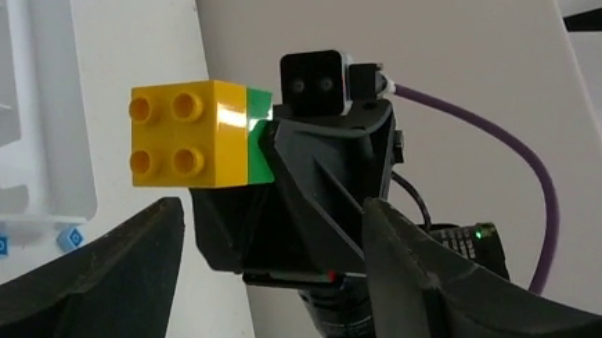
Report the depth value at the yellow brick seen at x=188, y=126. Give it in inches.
roughly 6.4 in
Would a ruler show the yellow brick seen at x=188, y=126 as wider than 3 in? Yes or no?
no
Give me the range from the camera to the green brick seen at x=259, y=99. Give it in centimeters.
roughly 18.6 cm
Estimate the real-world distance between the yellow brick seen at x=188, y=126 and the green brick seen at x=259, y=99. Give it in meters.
roughly 0.033 m
